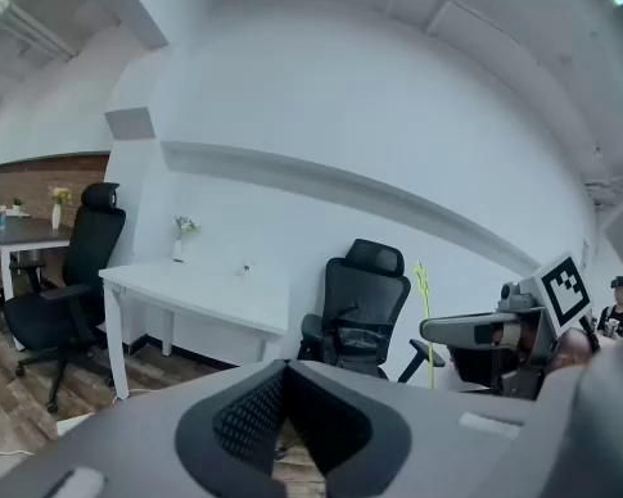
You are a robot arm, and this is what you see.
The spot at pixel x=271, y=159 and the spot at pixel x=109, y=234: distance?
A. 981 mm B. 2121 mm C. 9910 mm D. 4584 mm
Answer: A.
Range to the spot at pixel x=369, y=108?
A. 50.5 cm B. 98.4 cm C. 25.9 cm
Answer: B.
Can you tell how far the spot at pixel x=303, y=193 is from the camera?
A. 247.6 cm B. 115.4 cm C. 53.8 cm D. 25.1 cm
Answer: B.
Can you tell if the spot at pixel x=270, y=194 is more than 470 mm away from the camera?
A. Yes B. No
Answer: A.
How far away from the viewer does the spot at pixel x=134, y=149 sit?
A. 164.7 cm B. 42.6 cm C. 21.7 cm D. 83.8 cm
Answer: D.
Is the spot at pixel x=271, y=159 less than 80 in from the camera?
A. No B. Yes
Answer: B.
